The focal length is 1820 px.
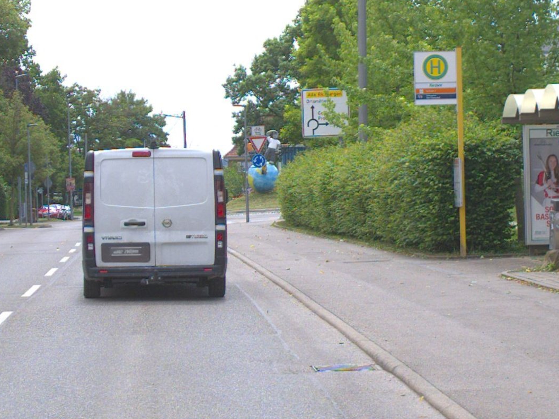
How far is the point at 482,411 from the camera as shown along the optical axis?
38.4 feet

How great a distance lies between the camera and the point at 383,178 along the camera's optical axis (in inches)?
1558

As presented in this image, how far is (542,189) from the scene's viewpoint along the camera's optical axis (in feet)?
101

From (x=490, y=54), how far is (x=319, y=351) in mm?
19654

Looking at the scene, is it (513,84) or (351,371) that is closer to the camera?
(351,371)

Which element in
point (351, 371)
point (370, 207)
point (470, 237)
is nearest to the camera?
point (351, 371)

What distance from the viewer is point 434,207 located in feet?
106

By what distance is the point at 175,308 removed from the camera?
2167 cm

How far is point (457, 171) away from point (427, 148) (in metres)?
2.04

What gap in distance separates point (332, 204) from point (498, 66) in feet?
48.4

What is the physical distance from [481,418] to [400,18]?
4168 cm

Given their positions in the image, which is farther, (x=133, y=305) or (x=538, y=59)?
(x=538, y=59)

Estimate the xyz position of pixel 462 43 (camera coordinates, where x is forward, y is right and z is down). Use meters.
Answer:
(35.96, 3.60, -3.26)

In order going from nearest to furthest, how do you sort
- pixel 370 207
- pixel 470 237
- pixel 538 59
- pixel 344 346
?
pixel 344 346 → pixel 470 237 → pixel 538 59 → pixel 370 207

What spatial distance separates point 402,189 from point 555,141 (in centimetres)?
452

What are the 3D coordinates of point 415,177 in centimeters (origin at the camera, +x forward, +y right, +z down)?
(3376, 252, -59)

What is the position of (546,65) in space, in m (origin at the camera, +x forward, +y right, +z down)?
(35.36, 5.15, -2.76)

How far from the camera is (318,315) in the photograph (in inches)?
811

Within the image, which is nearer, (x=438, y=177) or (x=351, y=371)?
(x=351, y=371)

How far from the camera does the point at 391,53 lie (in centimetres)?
4618

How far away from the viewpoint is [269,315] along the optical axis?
20.6 metres

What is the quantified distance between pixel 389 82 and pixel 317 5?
1366 centimetres

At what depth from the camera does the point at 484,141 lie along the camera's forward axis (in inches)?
1244
